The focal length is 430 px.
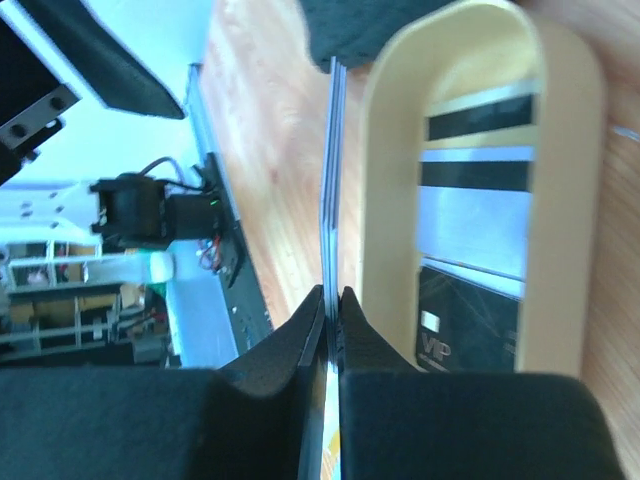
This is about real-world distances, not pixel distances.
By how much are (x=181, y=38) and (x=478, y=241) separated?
0.674 m

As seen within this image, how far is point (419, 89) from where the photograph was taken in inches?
8.38

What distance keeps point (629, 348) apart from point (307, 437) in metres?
0.134

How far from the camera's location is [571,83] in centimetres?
13.7

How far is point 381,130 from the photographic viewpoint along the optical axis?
215mm

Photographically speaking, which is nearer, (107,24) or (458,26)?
(458,26)

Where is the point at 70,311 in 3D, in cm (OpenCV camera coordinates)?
(-245.9, 70.8, 442.7)

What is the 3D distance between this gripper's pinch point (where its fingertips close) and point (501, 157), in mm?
97

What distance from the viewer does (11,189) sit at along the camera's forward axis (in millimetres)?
479

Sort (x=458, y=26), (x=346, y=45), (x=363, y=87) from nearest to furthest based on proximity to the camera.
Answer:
(x=458, y=26) → (x=346, y=45) → (x=363, y=87)

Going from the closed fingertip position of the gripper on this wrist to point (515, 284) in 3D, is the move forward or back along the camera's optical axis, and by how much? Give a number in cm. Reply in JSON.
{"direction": "forward", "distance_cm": 2.6}

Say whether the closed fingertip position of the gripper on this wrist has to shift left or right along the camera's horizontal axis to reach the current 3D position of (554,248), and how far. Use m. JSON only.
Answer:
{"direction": "right", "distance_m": 0.075}

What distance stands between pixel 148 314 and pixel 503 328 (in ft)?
14.345

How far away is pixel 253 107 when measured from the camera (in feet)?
1.595

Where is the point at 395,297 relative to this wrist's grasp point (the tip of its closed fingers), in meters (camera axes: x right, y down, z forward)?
(0.036, 0.012, 0.079)

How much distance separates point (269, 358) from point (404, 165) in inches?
6.38

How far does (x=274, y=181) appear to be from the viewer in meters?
0.438

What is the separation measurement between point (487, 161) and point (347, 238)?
0.143m

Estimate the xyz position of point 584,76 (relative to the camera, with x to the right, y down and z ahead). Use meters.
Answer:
(0.090, -0.056, 0.139)

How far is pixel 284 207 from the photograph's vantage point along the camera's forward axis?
0.419m

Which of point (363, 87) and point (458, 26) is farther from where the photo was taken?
point (363, 87)

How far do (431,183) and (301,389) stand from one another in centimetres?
17.3

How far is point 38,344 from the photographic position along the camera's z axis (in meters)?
4.272

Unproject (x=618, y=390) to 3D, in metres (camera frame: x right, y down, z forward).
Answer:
(0.109, 0.055, 0.149)

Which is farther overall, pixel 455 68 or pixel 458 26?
pixel 455 68

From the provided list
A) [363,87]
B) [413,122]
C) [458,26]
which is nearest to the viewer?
[458,26]

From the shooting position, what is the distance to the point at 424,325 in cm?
22.5
